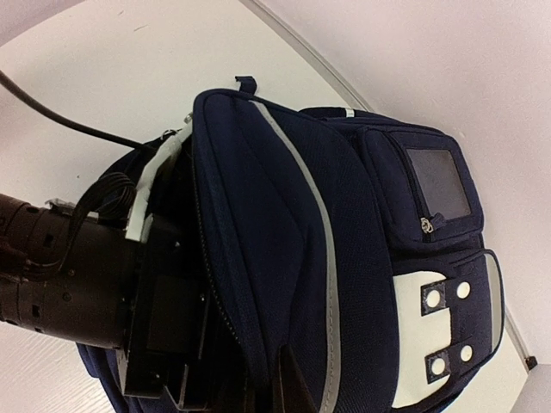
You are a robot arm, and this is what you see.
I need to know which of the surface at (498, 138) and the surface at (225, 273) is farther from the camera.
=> the surface at (498, 138)
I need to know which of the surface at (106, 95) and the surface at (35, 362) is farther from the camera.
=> the surface at (106, 95)
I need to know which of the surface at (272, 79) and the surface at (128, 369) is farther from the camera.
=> the surface at (272, 79)
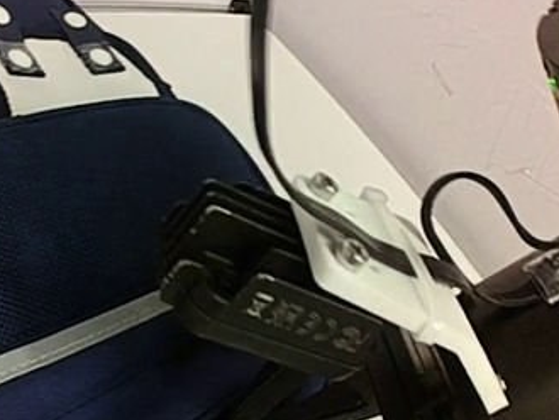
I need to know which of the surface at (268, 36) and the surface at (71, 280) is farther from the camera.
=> the surface at (268, 36)
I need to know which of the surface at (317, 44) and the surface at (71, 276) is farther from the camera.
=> the surface at (317, 44)
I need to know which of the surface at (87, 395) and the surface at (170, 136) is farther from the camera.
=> the surface at (170, 136)
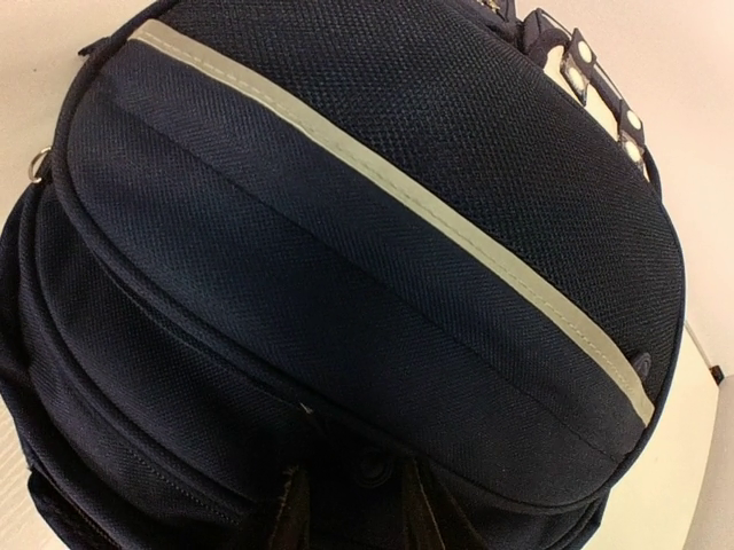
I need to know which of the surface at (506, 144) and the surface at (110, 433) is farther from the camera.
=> the surface at (506, 144)
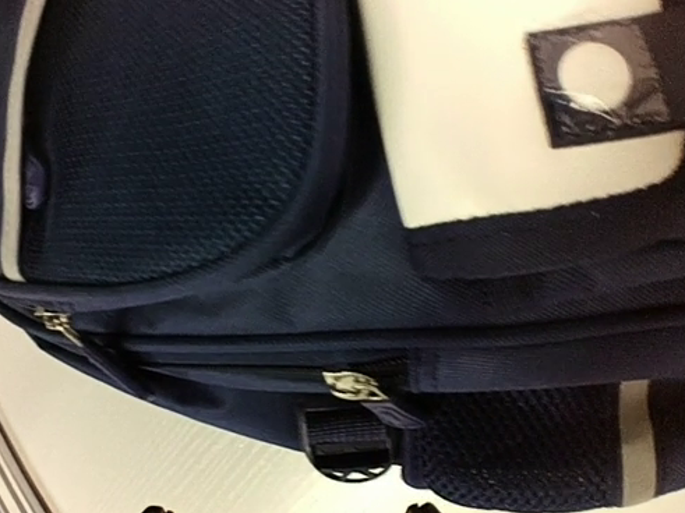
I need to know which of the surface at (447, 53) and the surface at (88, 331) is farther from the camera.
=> the surface at (88, 331)
